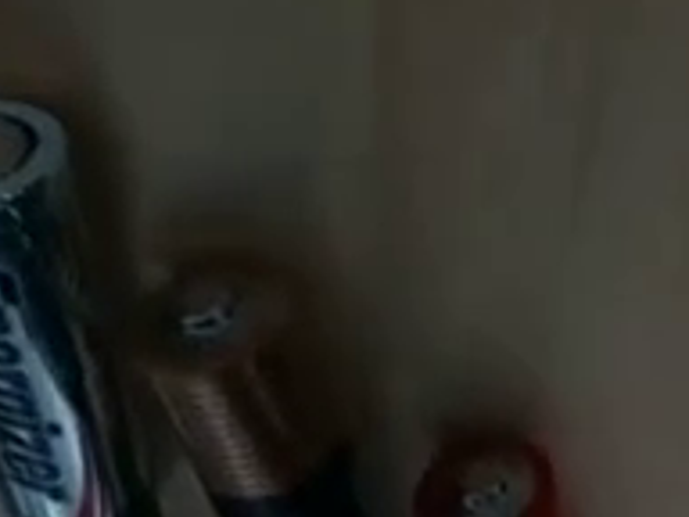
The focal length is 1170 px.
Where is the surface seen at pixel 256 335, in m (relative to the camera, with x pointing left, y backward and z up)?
(0.007, -0.097, -0.007)

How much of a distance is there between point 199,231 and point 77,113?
0.57 inches

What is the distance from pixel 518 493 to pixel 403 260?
0.026 meters

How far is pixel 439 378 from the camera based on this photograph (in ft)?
0.375

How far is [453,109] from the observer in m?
0.096

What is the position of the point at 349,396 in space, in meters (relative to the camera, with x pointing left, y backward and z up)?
(-0.001, -0.116, -0.014)

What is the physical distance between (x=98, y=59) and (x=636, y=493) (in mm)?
73

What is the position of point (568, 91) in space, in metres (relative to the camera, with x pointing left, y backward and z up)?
(-0.018, -0.095, 0.013)

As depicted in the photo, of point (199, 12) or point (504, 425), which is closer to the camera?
point (199, 12)

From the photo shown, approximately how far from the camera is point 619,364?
0.113 meters

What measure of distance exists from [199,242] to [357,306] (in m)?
0.016

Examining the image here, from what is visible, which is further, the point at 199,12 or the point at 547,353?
the point at 547,353

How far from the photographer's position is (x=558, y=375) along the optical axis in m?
0.114

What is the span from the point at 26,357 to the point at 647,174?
0.054 metres

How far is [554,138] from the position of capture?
0.321 feet

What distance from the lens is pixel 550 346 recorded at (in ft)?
0.367

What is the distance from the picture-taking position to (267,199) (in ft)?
0.334

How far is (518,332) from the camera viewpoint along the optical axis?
0.111m

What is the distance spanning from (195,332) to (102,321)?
10mm

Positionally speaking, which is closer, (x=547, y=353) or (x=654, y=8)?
(x=654, y=8)

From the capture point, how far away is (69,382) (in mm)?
100
